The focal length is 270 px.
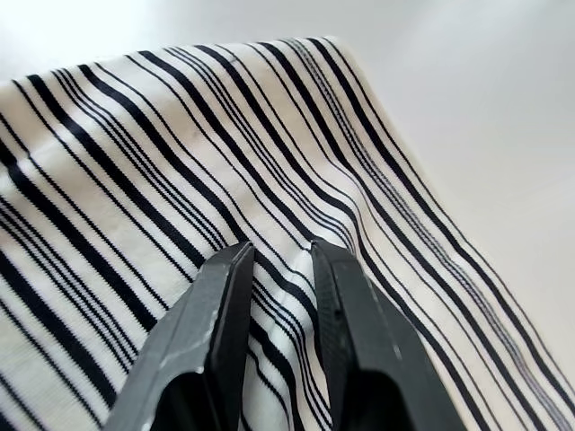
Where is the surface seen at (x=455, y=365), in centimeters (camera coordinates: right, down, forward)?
(6.6, 5.2, 10.6)

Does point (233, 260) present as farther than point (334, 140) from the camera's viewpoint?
No

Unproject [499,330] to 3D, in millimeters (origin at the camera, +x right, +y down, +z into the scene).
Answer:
(89, 42, 113)

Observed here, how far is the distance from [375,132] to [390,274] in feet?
0.225

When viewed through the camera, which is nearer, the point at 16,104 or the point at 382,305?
the point at 382,305

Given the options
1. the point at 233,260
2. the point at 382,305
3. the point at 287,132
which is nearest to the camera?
the point at 382,305

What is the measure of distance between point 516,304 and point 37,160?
0.614 feet

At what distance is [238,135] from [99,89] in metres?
0.050

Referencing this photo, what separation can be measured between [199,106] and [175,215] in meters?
0.045

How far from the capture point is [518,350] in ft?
0.371

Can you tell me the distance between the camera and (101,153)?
0.292ft

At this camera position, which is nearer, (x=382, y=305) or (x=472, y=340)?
(x=382, y=305)

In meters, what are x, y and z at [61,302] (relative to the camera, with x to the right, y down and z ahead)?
(-0.064, 0.020, 0.077)

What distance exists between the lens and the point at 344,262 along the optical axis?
8.0 cm

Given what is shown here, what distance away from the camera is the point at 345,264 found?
0.079 m

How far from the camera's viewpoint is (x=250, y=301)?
0.092 metres

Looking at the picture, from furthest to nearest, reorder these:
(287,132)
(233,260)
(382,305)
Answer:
(287,132) > (233,260) > (382,305)

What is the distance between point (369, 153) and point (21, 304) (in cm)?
13.7

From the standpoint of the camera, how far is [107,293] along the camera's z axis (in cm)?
8.2

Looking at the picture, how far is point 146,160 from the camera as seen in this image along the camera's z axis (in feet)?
0.311

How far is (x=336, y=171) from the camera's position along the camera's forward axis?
12.2 cm

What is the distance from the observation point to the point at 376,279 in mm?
114

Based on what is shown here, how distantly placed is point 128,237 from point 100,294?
0.74 inches
